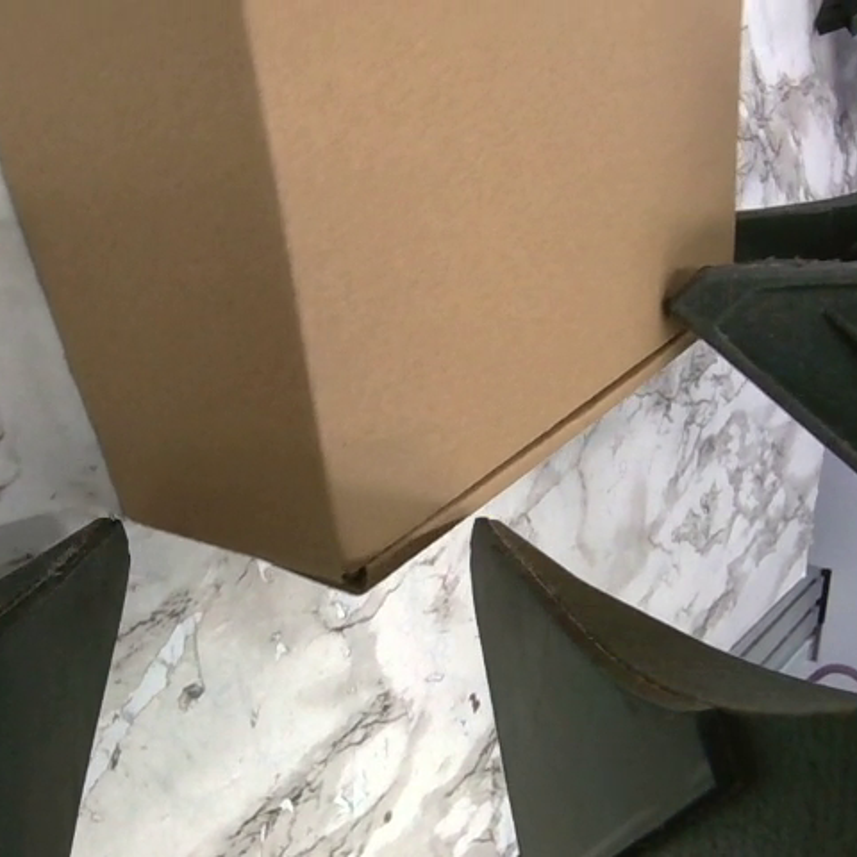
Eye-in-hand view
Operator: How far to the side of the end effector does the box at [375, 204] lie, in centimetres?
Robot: Right: 1.4 cm.
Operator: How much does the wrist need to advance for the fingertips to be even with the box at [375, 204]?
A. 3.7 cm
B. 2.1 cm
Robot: B
